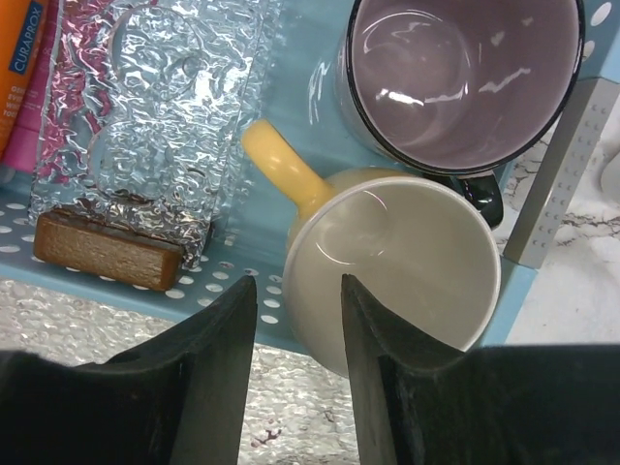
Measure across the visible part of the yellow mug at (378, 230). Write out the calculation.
True size: about 6.6 cm
Opposite edges: (287, 255), (472, 206)
Apparent size = sqrt((472 - 287)^2 + (255 - 206)^2) = 191 px
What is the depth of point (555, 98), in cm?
14.4
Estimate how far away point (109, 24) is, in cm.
14.5
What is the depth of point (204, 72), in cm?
15.0
